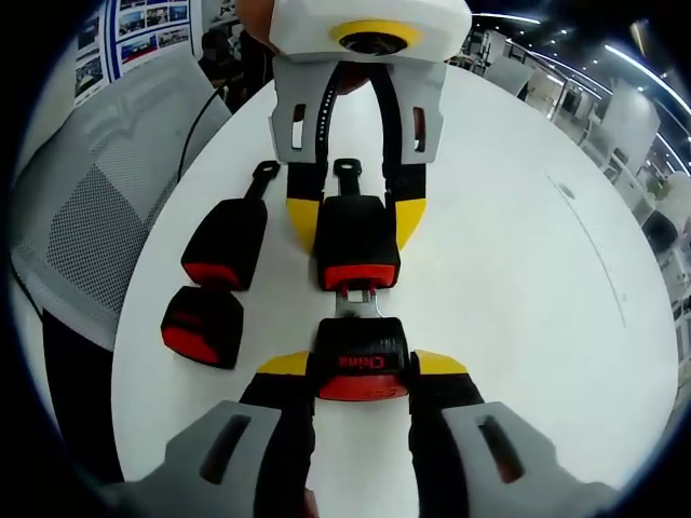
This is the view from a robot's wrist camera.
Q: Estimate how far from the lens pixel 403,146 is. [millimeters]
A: approx. 116 millimeters
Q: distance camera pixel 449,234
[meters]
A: approx. 0.195 meters
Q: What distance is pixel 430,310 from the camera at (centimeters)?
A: approx. 15.2 centimeters
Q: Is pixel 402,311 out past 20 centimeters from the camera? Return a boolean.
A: false
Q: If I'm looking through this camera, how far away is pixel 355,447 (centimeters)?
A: approx. 9.9 centimeters
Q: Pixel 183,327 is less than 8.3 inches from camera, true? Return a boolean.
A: true
